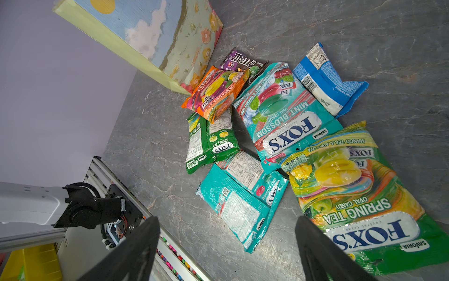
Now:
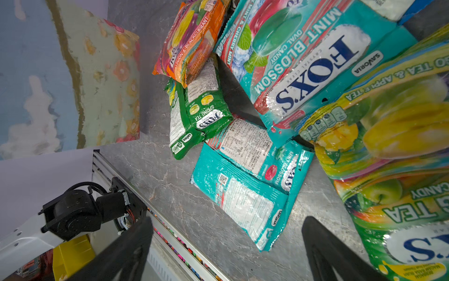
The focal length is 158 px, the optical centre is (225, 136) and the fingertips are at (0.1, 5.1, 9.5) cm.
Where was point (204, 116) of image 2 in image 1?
[219, 144]
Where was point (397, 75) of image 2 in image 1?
[330, 143]
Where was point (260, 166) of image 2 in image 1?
[254, 185]
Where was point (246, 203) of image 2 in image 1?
[240, 211]
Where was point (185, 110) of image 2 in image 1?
[206, 138]
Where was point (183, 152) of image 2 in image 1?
[195, 168]
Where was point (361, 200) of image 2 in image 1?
[312, 210]
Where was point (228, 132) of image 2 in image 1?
[234, 159]
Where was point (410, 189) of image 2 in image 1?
[335, 204]
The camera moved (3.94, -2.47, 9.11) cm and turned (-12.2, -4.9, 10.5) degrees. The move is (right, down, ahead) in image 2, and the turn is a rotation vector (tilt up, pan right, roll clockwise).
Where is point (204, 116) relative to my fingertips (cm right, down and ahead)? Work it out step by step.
Match in image 1: (219, 144)
Lens distortion: small
Corrected for the turn = (219, 144) rotated by (12.2, 4.9, -10.5) degrees = (231, 110)
Shift in x = 231 - 204 = 27 px
Pixels from centre = 231 - 225 = 6 px
Depth = (focal length * move right - pixels from centre * move ahead) / shift = (158 * 3.94 - 6 * 9.11) / 27 = (622.52 - 54.66) / 27 = 567.86 / 27 = 21.0 cm
Right of the camera ≈ -2.8 cm
Down from the camera ≈ -2.5 cm
From the fingertips = (right, down, depth) - fingertips = (-2.8, -2.5, 21.0) - (0.1, 5.1, 9.5) = (-2.9, -7.6, 11.5) cm
Between the fingers? no
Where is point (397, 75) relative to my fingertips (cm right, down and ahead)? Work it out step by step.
Match in image 1: (330, 143)
Lens distortion: small
Corrected for the turn = (330, 143) rotated by (12.2, 4.9, -10.5) degrees = (350, 86)
Shift in x = 350 - 397 = -47 px
Pixels from centre = 350 - 225 = 125 px
Depth = (focal length * move right - pixels from centre * move ahead) / shift = (158 * 3.94 - 125 * 9.11) / (-47) = (622.52 - 1138.75) / (-47) = -516.23 / (-47) = 11.0 cm
Right of the camera ≈ 12.0 cm
Down from the camera ≈ -4.0 cm
From the fingertips = (right, down, depth) - fingertips = (12.0, -4.0, 11.0) - (0.1, 5.1, 9.5) = (11.9, -9.1, 1.5) cm
Between the fingers? no
